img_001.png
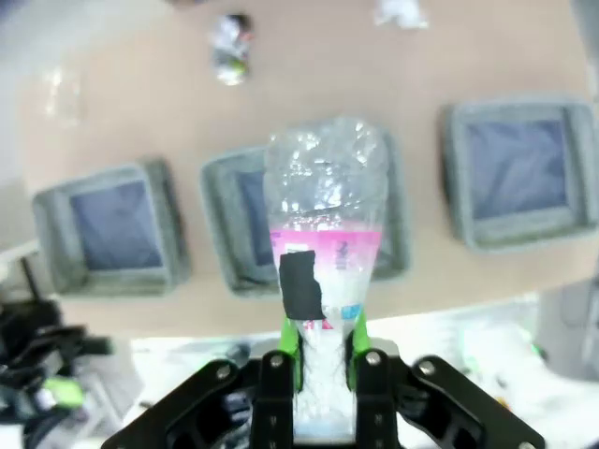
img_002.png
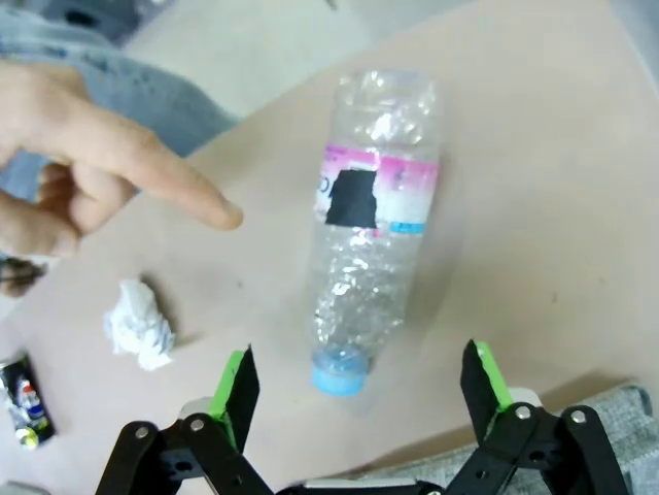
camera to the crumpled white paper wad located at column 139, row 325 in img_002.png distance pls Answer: Approx. 23 cm
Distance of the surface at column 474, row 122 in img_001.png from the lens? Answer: Approx. 48 cm
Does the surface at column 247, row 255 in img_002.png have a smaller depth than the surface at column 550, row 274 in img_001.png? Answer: Yes
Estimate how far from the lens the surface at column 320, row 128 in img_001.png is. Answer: Approx. 11 cm
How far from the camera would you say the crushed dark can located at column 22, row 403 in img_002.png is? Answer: Approx. 31 cm
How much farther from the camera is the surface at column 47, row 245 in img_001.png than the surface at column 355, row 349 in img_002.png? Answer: 35 cm
